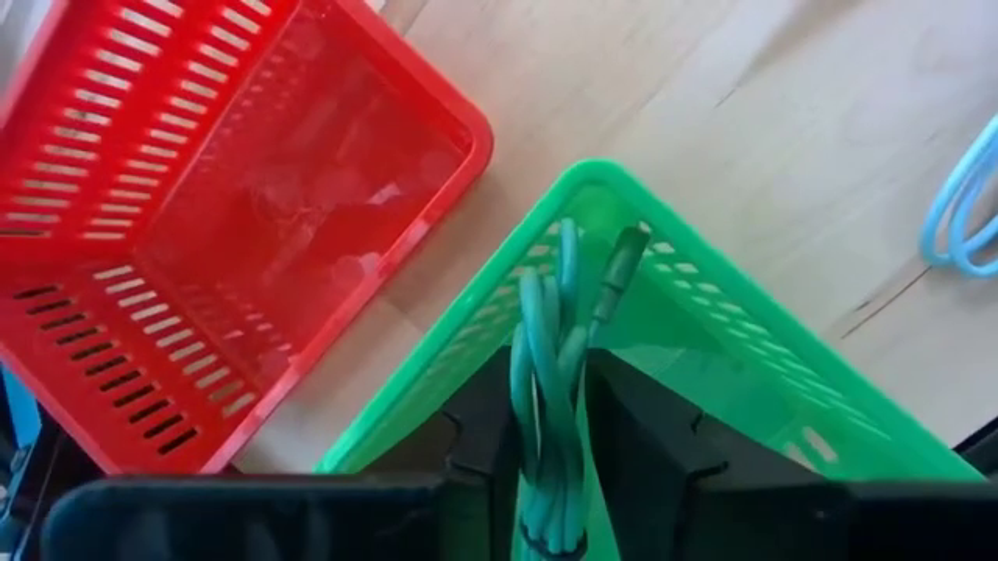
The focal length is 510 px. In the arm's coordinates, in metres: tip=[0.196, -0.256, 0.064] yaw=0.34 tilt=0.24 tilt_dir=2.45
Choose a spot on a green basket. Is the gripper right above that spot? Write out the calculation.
Green basket: at (782, 405)
Going straight down, the gripper lands at: (556, 310)
Offset right in the image ≈ 0.076 m
Offset up in the image ≈ -0.029 m
Image right, in the arm's axes = (cos(yaw), sin(yaw)) = (cos(0.34), sin(0.34)) = (0.943, 0.333)
Image up, in the arm's axes = (-sin(yaw), cos(yaw)) = (-0.333, 0.943)
Move = offset right × image right + offset up × image up = 0.076 × (0.943, 0.333) + (-0.029) × (-0.333, 0.943) = (0.081, -0.002) m
New position = tip + move = (0.196, -0.256) + (0.081, -0.002) = (0.277, -0.258) m
Length of the move = √(0.081² + (-0.002)²) = 0.081 m
Lined up (within 0.02 m)? 0.081 ≥ 0.02, so no
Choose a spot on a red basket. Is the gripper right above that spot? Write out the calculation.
Red basket: at (244, 148)
Going straight down, the gripper lands at: (556, 310)
Offset right in the image ≈ -0.117 m
Offset up in the image ≈ 0.058 m
Image right, in the arm's axes = (cos(yaw), sin(yaw)) = (cos(0.34), sin(0.34)) = (0.943, 0.333)
Image up, in the arm's axes = (-sin(yaw), cos(yaw)) = (-0.333, 0.943)
Move = offset right × image right + offset up × image up = -0.117 × (0.943, 0.333) + 0.058 × (-0.333, 0.943) = (-0.130, 0.016) m
New position = tip + move = (0.196, -0.256) + (-0.130, 0.016) = (0.066, -0.240) m
Length of the move = √((-0.130)² + 0.016²) = 0.131 m
Lined up (within 0.02 m)? 0.131 ≥ 0.02, so no
